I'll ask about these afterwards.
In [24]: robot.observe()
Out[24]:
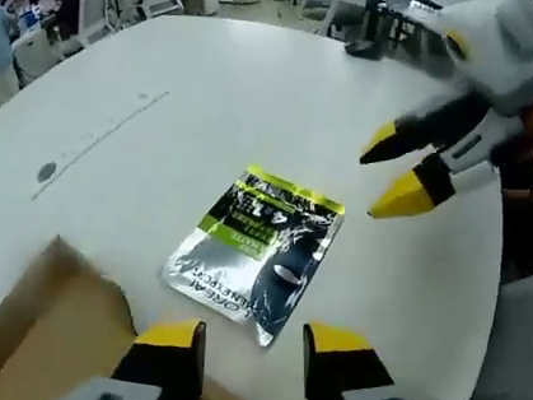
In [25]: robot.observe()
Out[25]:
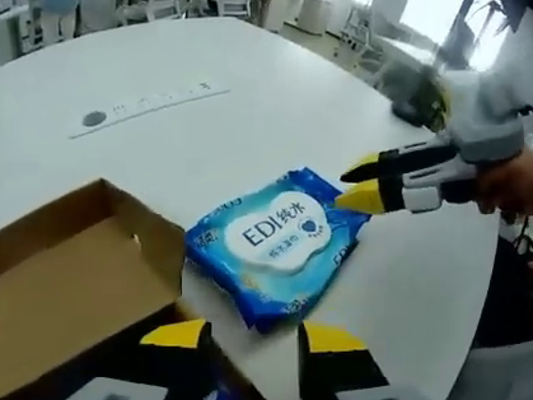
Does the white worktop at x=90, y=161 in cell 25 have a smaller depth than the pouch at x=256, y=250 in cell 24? Nope
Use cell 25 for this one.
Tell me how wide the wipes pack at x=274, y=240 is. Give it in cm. 11.7
